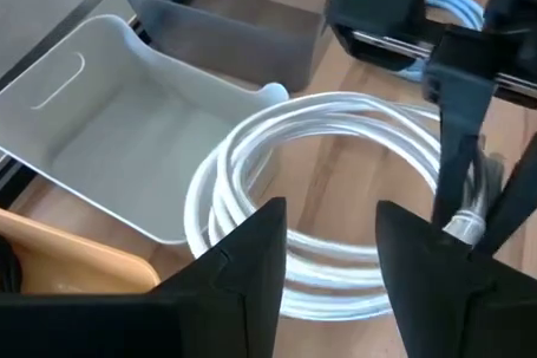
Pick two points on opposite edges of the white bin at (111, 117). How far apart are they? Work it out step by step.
Real size: about 14.2 cm
Edges: (80, 197), (162, 55)
Apparent size = sqrt((162 - 80)^2 + (197 - 55)^2) = 164 px
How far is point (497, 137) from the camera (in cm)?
35.9
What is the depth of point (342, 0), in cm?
17.2
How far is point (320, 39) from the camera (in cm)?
35.2
